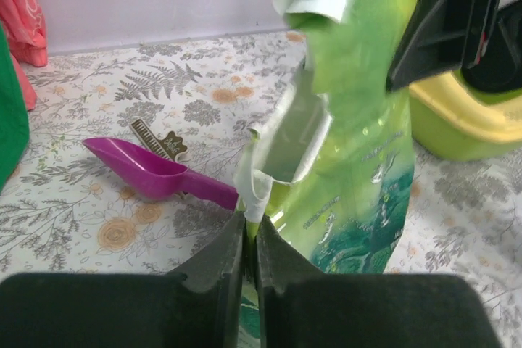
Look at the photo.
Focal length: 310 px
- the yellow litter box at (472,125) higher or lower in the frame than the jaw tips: Higher
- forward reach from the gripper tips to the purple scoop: 13.3 centimeters
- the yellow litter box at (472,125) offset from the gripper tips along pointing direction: 25.8 centimeters
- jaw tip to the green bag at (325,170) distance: 5.9 centimeters
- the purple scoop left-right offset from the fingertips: 10.3 centimeters to the left
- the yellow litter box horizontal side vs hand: Right
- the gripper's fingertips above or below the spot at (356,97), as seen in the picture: Below
